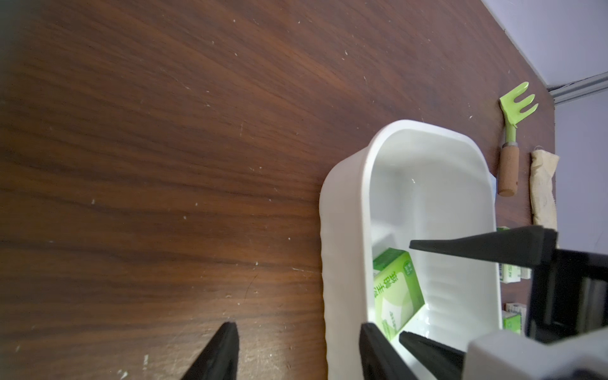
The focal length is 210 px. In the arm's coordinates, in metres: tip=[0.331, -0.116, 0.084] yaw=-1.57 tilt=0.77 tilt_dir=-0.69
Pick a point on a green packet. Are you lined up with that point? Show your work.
Green packet: at (397, 294)
Spot straight below the gripper: (255, 287)
Gap right in the picture ≈ 0.105 m
Gap up in the picture ≈ -0.011 m
Picture right, in the arm's axes = (cos(yaw), sin(yaw)) = (cos(-1.57), sin(-1.57)) = (0.001, -1.000)
Picture up, in the arm's axes = (-sin(yaw), cos(yaw)) = (1.000, 0.001)
Move = gap right × picture right + gap up × picture up = 0.105 × (0.001, -1.000) + (-0.011) × (1.000, 0.001) = (-0.011, -0.105) m
Target = tip + move = (0.331, -0.116) + (-0.011, -0.105) = (0.320, -0.221) m
Distance to move = √((-0.011)² + (-0.105)²) = 0.106 m
Lined up (within 0.02 m)? 0.106 ≥ 0.02, so no
